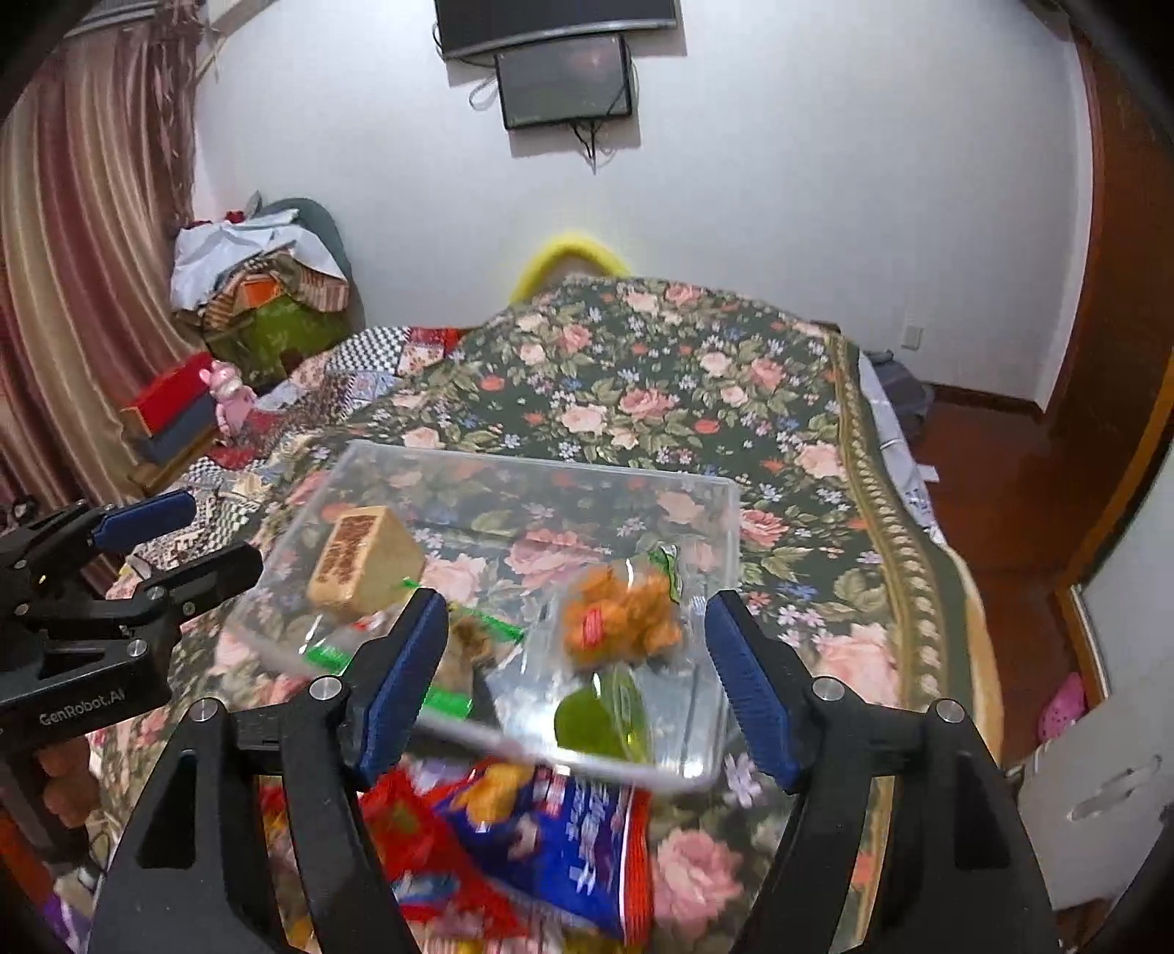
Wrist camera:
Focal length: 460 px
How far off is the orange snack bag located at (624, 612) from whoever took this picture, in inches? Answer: ~8.5 in
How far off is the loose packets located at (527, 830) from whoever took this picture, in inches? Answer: ~5.3 in
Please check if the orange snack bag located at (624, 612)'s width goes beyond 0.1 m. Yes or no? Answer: no
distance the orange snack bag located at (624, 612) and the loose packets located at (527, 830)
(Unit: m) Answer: ~0.115 m
